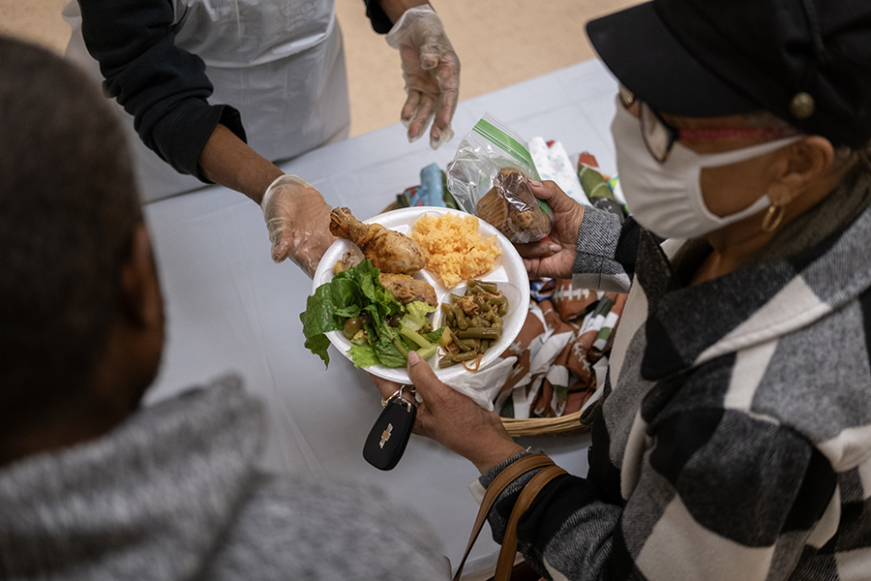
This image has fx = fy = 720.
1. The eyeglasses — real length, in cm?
12 centimetres
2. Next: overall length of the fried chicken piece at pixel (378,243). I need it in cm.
12 centimetres
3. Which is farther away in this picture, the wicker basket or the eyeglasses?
the wicker basket
